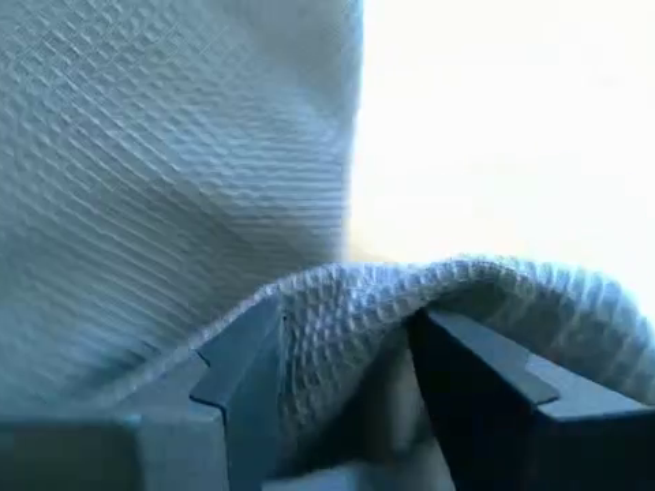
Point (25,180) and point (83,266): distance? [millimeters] 26 millimeters
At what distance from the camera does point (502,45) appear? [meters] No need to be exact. 0.14 meters
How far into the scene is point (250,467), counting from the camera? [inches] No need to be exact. 3 inches
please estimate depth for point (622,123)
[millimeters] 142 millimeters
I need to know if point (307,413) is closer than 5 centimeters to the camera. no
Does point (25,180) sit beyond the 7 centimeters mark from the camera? yes
